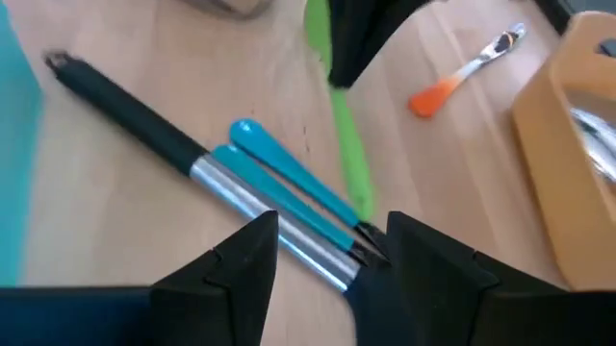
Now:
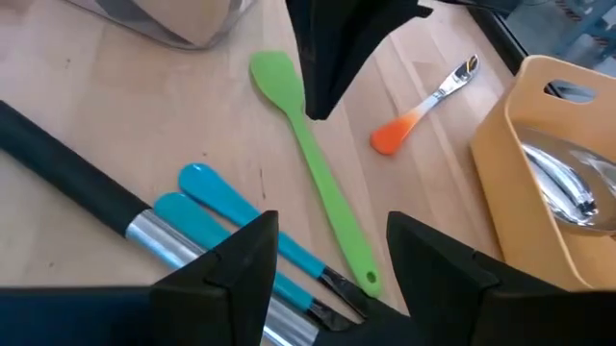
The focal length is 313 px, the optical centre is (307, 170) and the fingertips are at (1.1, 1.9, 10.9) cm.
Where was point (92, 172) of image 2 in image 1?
[160, 120]
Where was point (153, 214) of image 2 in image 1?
[211, 158]
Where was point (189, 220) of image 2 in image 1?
[241, 166]
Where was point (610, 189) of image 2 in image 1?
out of view
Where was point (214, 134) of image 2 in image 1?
[260, 94]
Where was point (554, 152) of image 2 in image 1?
[609, 117]
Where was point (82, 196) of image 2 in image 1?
[152, 141]
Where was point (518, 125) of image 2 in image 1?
[565, 88]
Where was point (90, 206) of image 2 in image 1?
[160, 149]
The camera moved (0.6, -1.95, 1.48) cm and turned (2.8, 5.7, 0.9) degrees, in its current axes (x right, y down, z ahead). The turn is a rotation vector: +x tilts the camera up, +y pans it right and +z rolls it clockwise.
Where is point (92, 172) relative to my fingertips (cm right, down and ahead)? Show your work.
Match in image 1: (160, 120)
Lens distortion: small
Without the rotation = (160, 120) rotated by (-2.8, -5.7, -0.9) degrees = (120, 136)
Disparity in y = 136 - 172 = -36 px
Pixels from centre = 136 - 170 = -34 px
Depth = (focal length × move down - pixels from centre × move ahead) / disparity = (313 × (-1.95) - (-34) × 1.48) / (-36) = (-610.35 - (-50.32)) / (-36) = -560.03 / (-36) = 15.6 cm
Right of the camera = (x - centre x) × depth / focal length = (92 - 307) × 15.6 / 313 = -10.7 cm
Down from the camera = (y - centre y) × depth / focal length = (172 - 170) × 15.6 / 313 = 0.1 cm
Offset = (right, down, depth) - fingertips = (-10.7, 0.1, 15.6) - (1.1, 1.9, 10.9) = (-11.8, -1.8, 4.7) cm
Between the fingers? no
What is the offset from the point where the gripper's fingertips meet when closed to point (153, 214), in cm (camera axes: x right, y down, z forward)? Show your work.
Match in image 1: (211, 158)
Lens distortion: small
Without the rotation = (211, 158) rotated by (-2.8, -5.7, -0.9) degrees = (176, 175)
Disparity in y = 175 - 214 = -39 px
Pixels from centre = 175 - 170 = 5 px
Depth = (focal length × move down - pixels from centre × move ahead) / disparity = (313 × (-1.95) - 5 × 1.48) / (-39) = (-610.35 - 7.4) / (-39) = -617.75 / (-39) = 15.8 cm
Right of the camera = (x - centre x) × depth / focal length = (153 - 307) × 15.8 / 313 = -7.8 cm
Down from the camera = (y - centre y) × depth / focal length = (214 - 170) × 15.8 / 313 = 2.2 cm
Offset = (right, down, depth) - fingertips = (-7.8, 2.2, 15.8) - (1.1, 1.9, 10.9) = (-8.9, 0.3, 4.9) cm
Between the fingers? no
